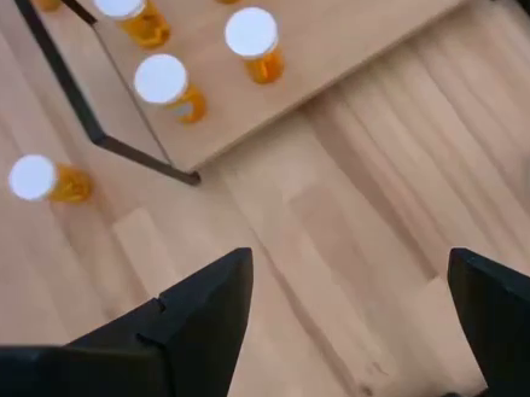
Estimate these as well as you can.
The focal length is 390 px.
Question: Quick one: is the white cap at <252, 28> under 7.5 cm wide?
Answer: yes

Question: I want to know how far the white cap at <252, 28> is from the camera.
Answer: 33.6 cm

